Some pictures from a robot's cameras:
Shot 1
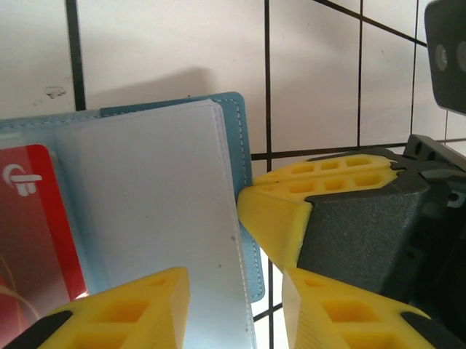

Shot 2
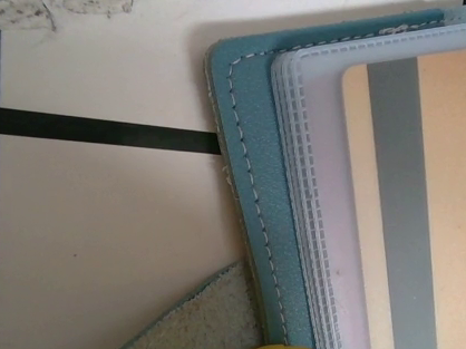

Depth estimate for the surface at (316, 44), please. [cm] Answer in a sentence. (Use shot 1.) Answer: Seen from the camera, the surface at (316, 44) lies at a depth of 18.9 cm.
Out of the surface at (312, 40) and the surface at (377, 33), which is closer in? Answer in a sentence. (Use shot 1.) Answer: The nearer to the camera, of the surface at (312, 40) and the surface at (377, 33), is the surface at (312, 40).
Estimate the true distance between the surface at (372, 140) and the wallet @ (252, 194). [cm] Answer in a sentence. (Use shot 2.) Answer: The wallet @ (252, 194) lies at a distance from the surface at (372, 140) of about 2.7 cm.
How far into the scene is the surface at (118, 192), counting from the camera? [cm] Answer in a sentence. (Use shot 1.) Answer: From the lens, the surface at (118, 192) is about 10.2 cm away.
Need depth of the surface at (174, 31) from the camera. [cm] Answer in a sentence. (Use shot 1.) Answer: The surface at (174, 31) lies at roughly 13.0 cm from the camera.
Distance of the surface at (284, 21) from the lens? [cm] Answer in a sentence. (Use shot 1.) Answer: In camera coordinates, the surface at (284, 21) has a depth of 17.0 cm.
